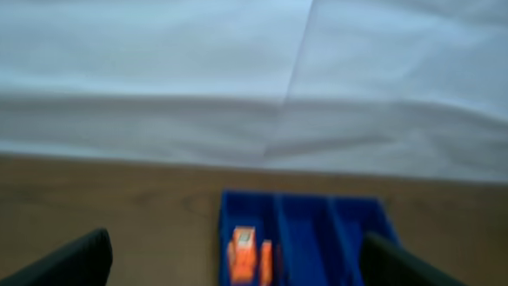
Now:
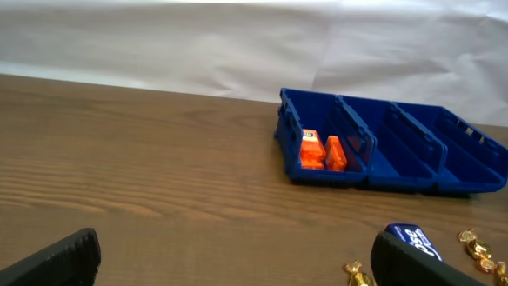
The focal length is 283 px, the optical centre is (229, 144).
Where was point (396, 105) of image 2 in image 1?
[332, 205]
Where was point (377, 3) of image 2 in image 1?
[326, 91]
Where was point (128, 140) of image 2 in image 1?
hidden
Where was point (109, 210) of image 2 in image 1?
out of view
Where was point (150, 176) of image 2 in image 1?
out of view
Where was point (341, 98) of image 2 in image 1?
[279, 200]
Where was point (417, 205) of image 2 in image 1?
out of view
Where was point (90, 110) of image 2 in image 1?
[41, 205]
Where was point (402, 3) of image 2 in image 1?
[351, 91]
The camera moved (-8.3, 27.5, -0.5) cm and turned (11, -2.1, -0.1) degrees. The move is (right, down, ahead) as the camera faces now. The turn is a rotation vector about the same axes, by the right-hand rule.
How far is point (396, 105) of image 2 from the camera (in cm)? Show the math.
In image 1: (332, 205)
Lens distortion: small
With the camera's turn undone = (332, 205) rotated by (-11, 2.1, 0.1) degrees = (351, 267)
Parallax in y = 267 - 105 = 162 px
Pixels from centre = 267 - 144 = 123 px
Depth = (focal length * move down - pixels from centre * move ahead) / parallax = (283 * 27.5 - 123 * (-0.5)) / 162 = (7782.5 - (-61.5)) / 162 = 7844 / 162 = 48.4 cm
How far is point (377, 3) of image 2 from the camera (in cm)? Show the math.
In image 1: (326, 91)
Lens distortion: small
With the camera's turn undone = (326, 91) rotated by (-11, 2.1, 0.1) degrees = (336, 146)
Parallax in y = 146 - 3 = 143 px
Pixels from centre = 146 - 144 = 2 px
Depth = (focal length * move down - pixels from centre * move ahead) / parallax = (283 * 27.5 - 2 * (-0.5)) / 143 = (7782.5 - (-1)) / 143 = 7783.5 / 143 = 54.4 cm
